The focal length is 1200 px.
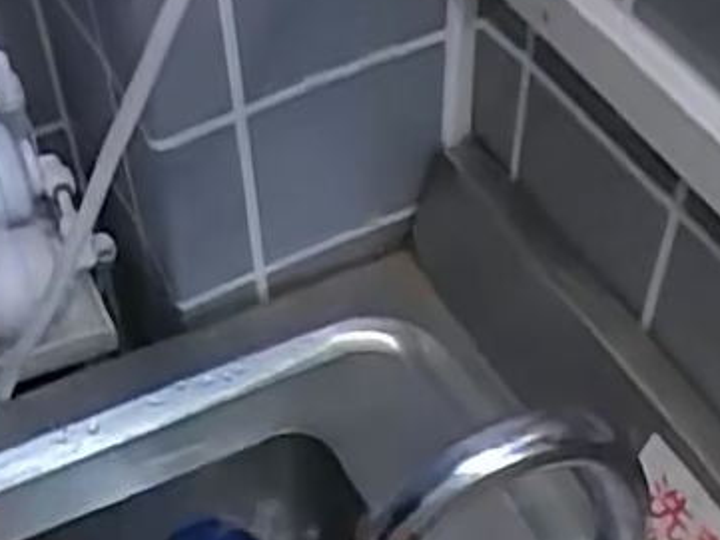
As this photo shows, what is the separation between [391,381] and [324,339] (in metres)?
0.037

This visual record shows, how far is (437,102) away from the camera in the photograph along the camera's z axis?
1.773 ft

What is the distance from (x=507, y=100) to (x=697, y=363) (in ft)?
0.471

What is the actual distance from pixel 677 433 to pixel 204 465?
197 millimetres

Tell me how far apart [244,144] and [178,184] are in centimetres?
3.2

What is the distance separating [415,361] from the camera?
56.4 centimetres

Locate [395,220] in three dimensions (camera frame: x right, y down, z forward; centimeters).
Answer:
(1.7, -2.3, 57.9)

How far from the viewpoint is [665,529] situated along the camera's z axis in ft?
1.507

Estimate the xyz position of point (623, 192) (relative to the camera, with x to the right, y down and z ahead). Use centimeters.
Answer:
(12.4, -3.6, 58.3)

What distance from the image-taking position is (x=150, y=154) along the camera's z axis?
1.603ft

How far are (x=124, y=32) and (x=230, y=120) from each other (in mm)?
92

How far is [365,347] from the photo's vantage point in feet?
1.842

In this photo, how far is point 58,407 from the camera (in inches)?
21.07

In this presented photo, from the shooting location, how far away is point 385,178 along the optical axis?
0.579 metres

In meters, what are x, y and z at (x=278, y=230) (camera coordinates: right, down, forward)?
(-0.041, -0.019, 0.601)

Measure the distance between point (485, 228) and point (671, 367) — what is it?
0.122 metres

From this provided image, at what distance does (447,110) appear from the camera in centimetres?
54.7

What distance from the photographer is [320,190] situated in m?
0.577
